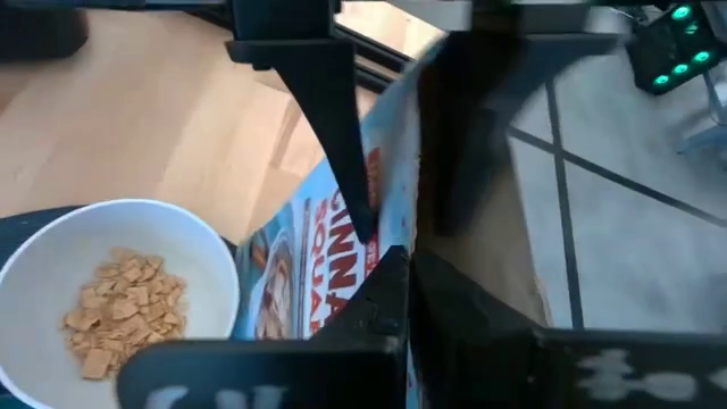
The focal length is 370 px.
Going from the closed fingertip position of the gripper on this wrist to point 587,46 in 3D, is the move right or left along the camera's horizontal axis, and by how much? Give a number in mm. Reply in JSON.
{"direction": "right", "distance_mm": 47}

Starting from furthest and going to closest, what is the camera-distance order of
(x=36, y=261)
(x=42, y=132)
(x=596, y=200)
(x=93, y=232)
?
1. (x=596, y=200)
2. (x=42, y=132)
3. (x=93, y=232)
4. (x=36, y=261)

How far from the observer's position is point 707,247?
2497 millimetres

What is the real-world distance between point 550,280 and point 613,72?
6.914 ft

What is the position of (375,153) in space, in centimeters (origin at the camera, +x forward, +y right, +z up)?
(14.4, 0.5, 2.0)

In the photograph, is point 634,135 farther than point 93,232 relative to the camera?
Yes

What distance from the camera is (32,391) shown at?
8.92 inches

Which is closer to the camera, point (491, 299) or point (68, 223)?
point (491, 299)

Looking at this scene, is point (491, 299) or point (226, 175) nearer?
point (491, 299)

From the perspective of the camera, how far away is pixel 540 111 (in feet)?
7.54

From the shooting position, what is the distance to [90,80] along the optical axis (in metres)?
0.38

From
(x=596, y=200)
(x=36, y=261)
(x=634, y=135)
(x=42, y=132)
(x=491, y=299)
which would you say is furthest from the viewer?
(x=634, y=135)

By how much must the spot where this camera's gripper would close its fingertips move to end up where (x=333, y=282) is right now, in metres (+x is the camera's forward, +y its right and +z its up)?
(0.051, -0.023, -0.015)

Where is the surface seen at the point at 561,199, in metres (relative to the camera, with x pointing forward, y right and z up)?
(2.069, 1.121, 0.030)

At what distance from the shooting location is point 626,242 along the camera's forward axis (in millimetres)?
2153

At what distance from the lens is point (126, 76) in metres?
0.40

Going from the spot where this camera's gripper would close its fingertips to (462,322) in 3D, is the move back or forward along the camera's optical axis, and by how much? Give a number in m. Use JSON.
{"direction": "back", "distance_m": 0.046}

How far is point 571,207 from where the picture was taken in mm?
2074

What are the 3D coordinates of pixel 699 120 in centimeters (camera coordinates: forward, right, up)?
(305.3, 280.8, 69.8)

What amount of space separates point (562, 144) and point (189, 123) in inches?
92.50

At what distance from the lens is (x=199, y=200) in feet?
1.25

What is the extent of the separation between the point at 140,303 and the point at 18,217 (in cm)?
13.0

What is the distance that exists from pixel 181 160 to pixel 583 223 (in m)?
2.21

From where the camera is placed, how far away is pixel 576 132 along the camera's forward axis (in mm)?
2375

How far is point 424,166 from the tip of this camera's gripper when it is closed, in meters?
0.04

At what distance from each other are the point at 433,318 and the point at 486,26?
9.0 centimetres

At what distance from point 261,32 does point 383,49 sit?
0.49m
